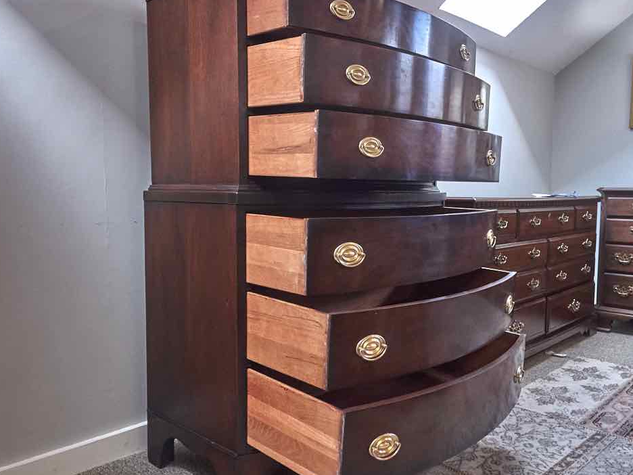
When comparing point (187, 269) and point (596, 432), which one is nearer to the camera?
point (187, 269)

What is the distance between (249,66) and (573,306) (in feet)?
6.85

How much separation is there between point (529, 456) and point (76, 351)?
1.21 m

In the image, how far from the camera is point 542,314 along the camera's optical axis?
231cm

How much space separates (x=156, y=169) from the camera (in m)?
1.36

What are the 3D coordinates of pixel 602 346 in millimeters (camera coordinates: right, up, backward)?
(1336, -510, -2554)

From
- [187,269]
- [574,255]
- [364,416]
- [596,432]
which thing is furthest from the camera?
[574,255]

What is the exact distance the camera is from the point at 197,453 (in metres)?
1.25

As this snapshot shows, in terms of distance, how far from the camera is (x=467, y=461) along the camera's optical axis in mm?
1434

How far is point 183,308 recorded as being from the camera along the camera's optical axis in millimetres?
1272

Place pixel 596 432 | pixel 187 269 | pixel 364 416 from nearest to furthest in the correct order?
1. pixel 364 416
2. pixel 187 269
3. pixel 596 432

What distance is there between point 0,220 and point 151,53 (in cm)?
52

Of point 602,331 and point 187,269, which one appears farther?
point 602,331

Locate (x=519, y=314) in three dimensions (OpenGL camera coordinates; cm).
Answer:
(79, -30, -214)

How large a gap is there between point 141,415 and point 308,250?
0.87 meters

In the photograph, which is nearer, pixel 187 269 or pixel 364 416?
pixel 364 416

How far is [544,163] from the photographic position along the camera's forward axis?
11.4ft

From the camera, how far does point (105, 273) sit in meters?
1.42

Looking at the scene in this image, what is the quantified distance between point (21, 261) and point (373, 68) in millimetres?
897

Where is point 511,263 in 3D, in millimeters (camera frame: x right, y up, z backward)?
(746, -100, -2100)

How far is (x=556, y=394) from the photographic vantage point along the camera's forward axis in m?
1.93

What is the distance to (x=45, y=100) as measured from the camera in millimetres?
1288

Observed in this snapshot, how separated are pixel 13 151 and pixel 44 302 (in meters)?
0.36
